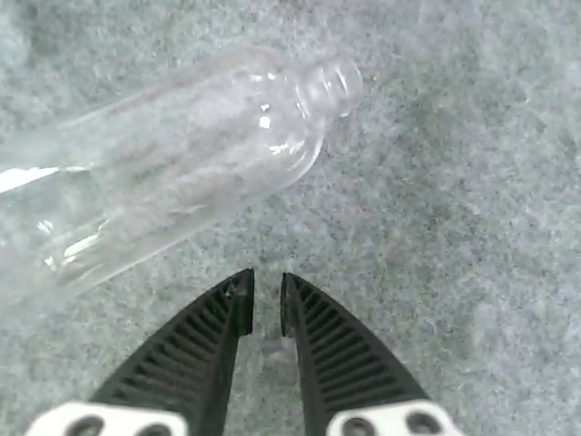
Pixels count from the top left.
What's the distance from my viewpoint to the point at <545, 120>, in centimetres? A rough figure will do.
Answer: 16 cm
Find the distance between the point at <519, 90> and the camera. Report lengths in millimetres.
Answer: 159 mm
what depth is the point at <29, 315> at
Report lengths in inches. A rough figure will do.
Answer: 5 in
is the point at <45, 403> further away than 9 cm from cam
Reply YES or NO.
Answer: YES
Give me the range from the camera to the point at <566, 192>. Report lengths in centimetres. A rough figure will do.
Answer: 16 cm
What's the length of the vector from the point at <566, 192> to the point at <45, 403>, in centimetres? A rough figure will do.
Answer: 19 cm
